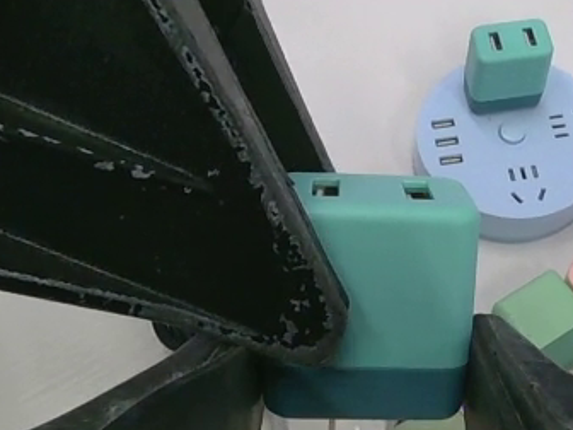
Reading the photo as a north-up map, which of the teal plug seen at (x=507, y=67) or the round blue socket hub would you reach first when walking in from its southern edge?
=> the round blue socket hub
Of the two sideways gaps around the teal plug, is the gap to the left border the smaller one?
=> no
